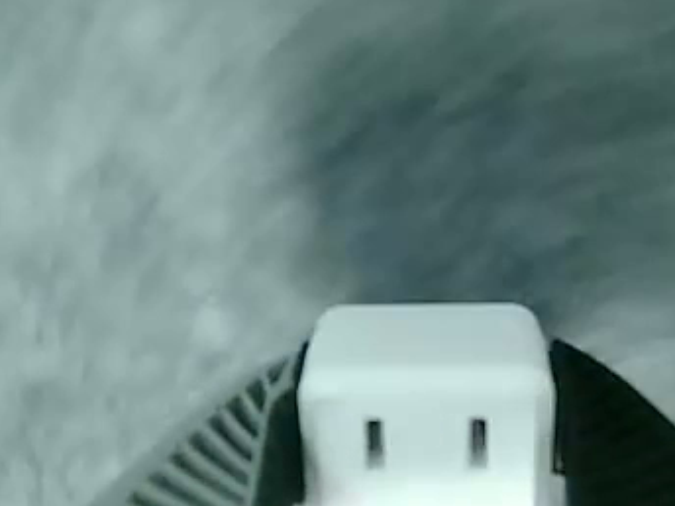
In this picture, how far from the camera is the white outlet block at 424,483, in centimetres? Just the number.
11.2
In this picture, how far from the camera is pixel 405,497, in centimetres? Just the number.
11.3
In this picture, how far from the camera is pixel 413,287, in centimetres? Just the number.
13.7
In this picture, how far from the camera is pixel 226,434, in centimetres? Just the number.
10.7
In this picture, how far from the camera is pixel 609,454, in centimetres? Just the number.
9.8
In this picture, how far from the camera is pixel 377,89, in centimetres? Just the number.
12.5
